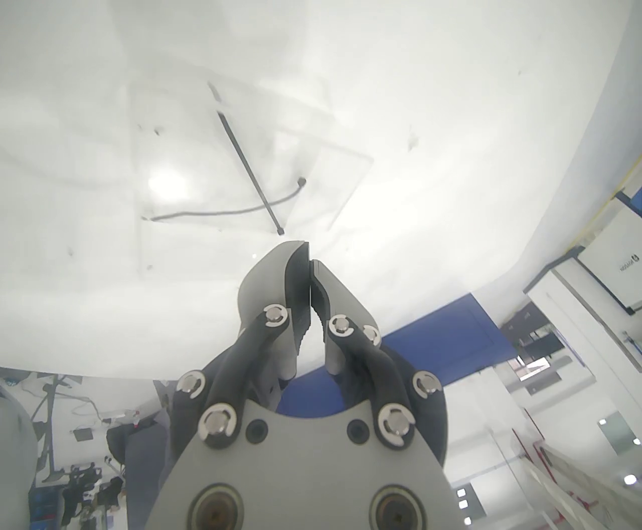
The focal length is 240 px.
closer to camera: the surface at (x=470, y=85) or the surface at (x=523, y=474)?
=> the surface at (x=470, y=85)
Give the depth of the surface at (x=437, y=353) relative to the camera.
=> approximately 22.7 inches
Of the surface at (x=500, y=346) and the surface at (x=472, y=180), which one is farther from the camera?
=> the surface at (x=500, y=346)
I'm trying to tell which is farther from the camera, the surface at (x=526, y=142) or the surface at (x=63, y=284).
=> the surface at (x=526, y=142)
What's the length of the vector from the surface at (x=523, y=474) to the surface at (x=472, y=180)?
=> approximately 355.8 inches
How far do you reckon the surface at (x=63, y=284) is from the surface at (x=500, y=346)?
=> approximately 29.1 inches
